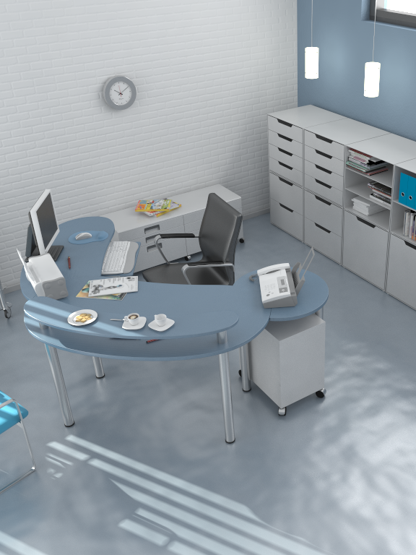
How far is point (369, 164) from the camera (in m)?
5.295
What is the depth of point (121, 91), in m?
5.353
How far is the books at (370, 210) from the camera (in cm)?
553.1
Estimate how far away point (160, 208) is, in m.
5.768
